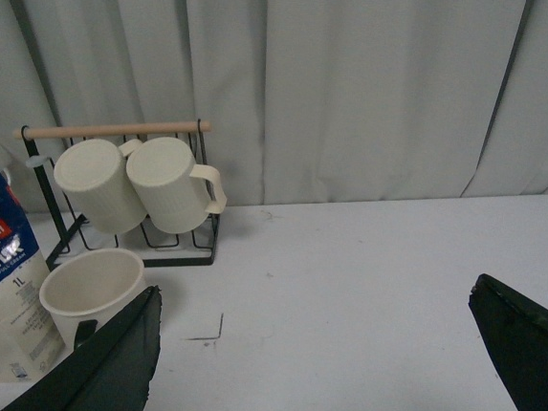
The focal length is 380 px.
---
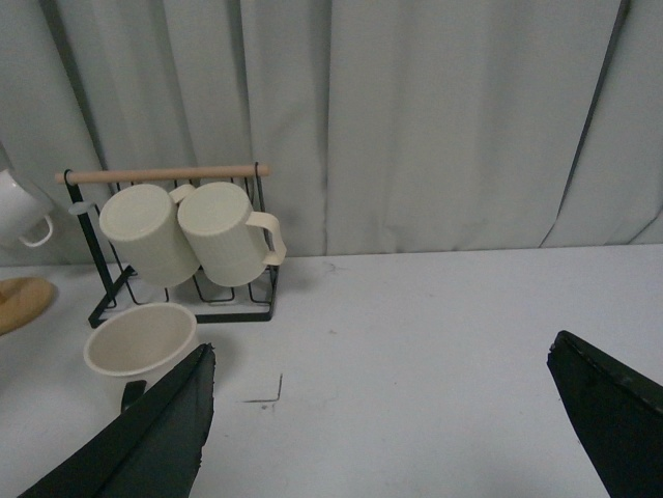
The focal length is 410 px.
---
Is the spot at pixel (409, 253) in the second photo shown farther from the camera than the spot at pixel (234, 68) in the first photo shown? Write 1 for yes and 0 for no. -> 1
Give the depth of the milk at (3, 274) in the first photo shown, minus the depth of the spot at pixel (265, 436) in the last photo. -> -55 mm
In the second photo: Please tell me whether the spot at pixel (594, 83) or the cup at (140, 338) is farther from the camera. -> The spot at pixel (594, 83)
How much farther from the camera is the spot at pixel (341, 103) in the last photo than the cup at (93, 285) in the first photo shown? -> 74 mm
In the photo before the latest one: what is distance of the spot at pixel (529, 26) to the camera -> 470 mm
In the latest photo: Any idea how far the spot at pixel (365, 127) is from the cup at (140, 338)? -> 343 mm
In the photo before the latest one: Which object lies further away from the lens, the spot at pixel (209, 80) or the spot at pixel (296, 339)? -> The spot at pixel (209, 80)
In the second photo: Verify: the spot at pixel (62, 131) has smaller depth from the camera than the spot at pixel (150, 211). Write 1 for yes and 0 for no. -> 0
